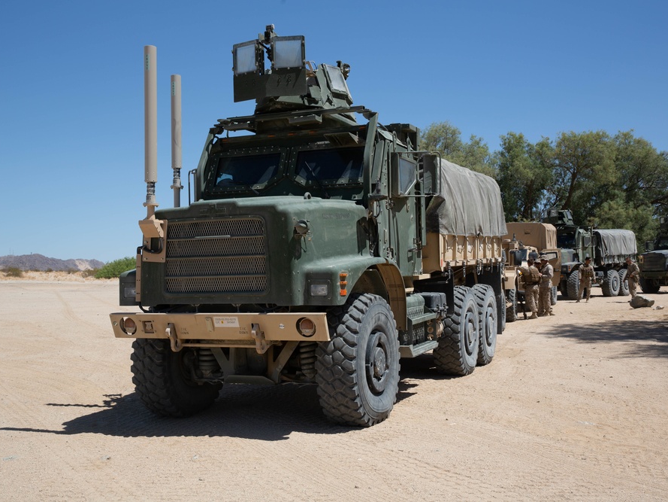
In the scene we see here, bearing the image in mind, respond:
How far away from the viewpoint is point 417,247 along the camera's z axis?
29.2 ft

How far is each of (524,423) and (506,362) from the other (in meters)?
4.28

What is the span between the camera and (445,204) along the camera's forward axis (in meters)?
9.54

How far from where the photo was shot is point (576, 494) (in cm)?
469

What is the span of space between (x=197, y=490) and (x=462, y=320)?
18.4ft

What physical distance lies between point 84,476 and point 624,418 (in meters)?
5.11

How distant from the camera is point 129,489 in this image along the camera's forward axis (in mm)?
4891

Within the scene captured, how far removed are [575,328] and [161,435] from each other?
37.4 feet

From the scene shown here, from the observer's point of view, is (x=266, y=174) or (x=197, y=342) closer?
(x=197, y=342)

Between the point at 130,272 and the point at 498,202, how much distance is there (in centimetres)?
752

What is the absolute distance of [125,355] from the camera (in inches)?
477

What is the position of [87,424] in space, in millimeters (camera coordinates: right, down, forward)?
(-2520, 1767, 7062)

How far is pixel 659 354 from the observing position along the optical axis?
37.1 ft

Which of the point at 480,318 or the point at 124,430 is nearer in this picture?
the point at 124,430

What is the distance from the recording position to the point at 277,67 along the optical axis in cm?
789

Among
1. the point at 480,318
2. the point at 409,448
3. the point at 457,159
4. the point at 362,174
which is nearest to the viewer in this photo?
the point at 409,448

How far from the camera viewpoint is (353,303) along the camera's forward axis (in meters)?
6.51

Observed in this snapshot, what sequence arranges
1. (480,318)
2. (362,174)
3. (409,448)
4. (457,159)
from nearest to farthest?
(409,448) → (362,174) → (480,318) → (457,159)

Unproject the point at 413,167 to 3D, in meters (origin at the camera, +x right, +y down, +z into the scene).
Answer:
(0.97, -1.02, 8.46)

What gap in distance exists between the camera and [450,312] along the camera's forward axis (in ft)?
31.6

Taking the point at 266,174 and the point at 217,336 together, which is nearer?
the point at 217,336

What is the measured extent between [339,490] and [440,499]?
0.71m

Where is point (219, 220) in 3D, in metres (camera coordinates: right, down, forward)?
(-1.06, -0.29, 6.42)
